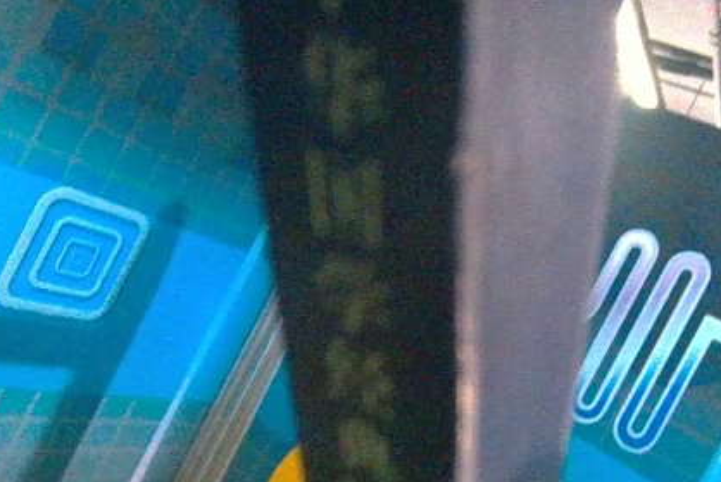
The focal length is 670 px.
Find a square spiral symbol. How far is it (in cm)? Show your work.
Location: (73, 254)
Opposite edges: (43, 313), (101, 200)
Apparent span = sqrt((101 - 43)**2 + (313 - 200)**2) = 127 px
Actual span ~ 11.4 cm
Distance from the camera = focal length * actual span / apparent span = 670 * 11.4 / 127 = 60.1 cm
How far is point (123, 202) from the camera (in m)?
0.606
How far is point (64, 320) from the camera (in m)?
0.611
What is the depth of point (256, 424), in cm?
83.0
